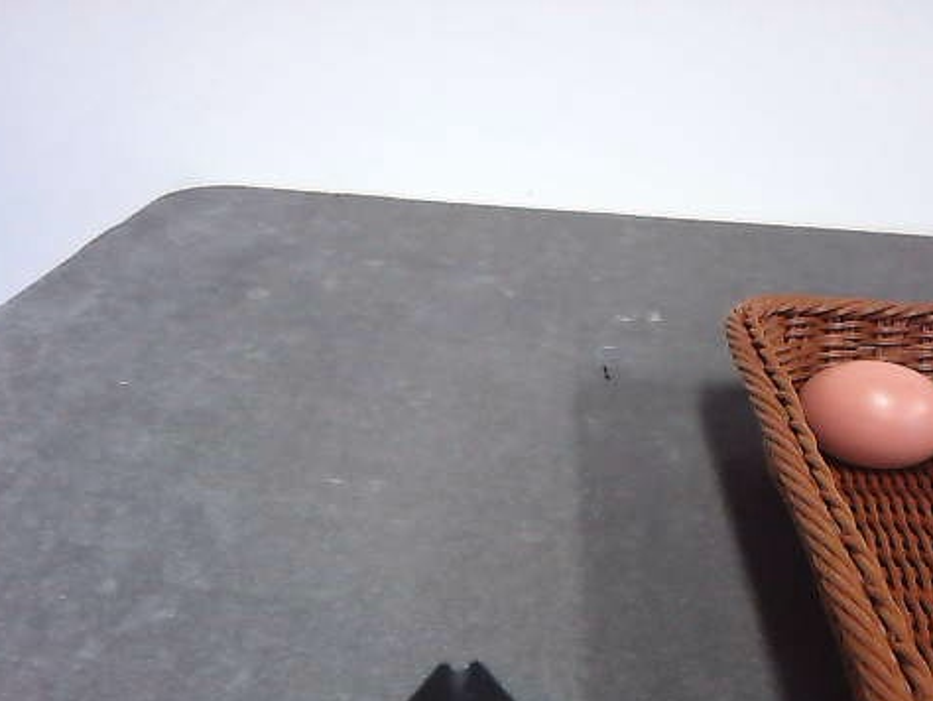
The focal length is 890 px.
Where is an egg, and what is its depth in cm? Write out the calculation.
Position in the image: (876, 414)
Edge pixels: (876, 361), (876, 467)
Apparent size = 467 - 361 = 106 px
Actual size ≈ 4.3 cm
Distance = focal length · actual size / apparent size = 890 · 4.3 / 106 = 36.1 cm
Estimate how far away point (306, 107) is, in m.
0.681
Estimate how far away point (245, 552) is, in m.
0.336
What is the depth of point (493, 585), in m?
0.325
